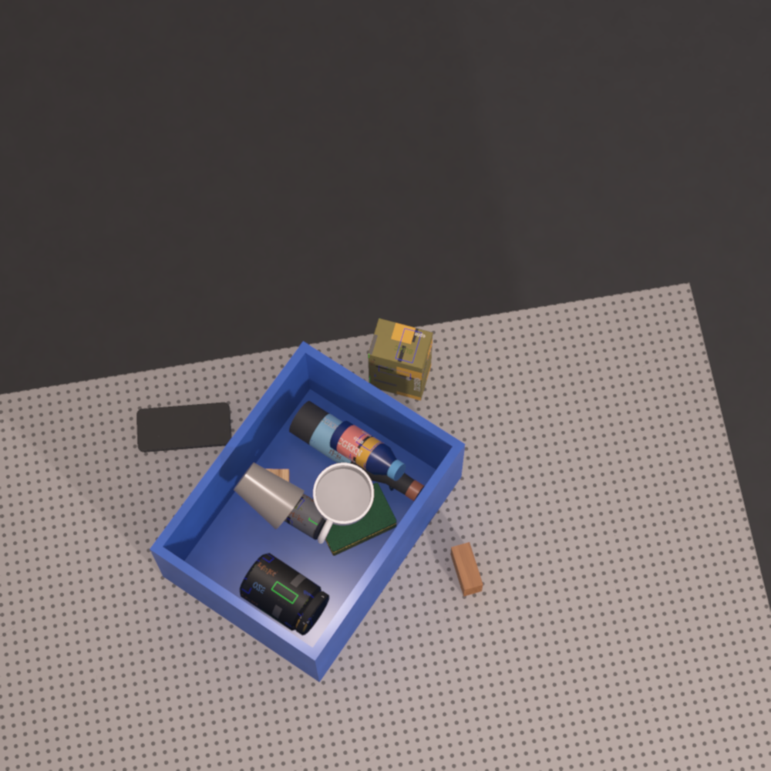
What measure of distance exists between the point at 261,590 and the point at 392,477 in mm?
264

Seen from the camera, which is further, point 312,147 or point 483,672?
point 312,147

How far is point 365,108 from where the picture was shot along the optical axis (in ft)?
12.886

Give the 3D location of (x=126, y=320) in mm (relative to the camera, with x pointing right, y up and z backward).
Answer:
(-525, 132, -3767)

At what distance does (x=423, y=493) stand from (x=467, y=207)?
118.7cm

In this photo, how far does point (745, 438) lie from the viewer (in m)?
3.675

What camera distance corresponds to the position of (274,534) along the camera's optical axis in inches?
115.90

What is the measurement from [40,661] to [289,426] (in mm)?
539

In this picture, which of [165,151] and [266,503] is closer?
[266,503]

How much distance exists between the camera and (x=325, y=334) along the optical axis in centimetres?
375.5

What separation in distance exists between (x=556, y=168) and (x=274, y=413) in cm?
121.2

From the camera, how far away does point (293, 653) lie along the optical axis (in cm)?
277.6

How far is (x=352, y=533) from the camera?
9.554 feet

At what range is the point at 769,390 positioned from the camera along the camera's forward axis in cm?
370.9

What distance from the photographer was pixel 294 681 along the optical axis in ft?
9.407

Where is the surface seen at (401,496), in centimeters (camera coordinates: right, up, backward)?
(2.5, -17.7, -296.4)
